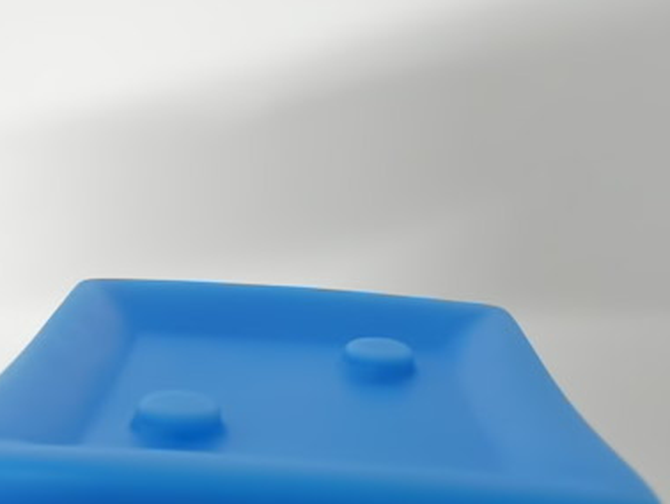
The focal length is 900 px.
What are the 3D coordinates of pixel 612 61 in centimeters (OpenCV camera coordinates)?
(6.1, -4.2, 20.6)

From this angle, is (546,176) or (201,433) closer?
(201,433)

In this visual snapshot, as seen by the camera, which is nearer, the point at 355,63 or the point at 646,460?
the point at 355,63

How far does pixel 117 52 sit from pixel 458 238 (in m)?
0.088

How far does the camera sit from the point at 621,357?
22.1cm

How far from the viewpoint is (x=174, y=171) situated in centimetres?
20.7

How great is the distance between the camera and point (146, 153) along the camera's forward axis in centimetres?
20.6

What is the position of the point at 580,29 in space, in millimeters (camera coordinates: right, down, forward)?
(53, -48, 204)

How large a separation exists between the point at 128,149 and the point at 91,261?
0.092 ft

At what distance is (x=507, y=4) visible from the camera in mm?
203

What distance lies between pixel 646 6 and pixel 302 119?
0.256ft

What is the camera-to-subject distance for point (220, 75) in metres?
0.203

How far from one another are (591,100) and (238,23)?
0.263 ft

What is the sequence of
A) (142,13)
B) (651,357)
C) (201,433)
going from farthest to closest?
(651,357) → (142,13) → (201,433)

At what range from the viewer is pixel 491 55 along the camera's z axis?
205 millimetres

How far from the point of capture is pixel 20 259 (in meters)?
0.210

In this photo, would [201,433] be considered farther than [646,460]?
No

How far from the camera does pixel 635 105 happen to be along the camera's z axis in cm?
20.8

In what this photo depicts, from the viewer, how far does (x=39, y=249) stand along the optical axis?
0.210 meters

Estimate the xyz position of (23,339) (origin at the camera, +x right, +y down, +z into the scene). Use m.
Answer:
(-0.075, 0.021, 0.214)

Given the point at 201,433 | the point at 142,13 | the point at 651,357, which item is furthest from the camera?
the point at 651,357

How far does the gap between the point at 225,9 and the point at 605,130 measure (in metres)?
0.089

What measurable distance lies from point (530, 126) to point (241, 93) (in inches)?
2.58
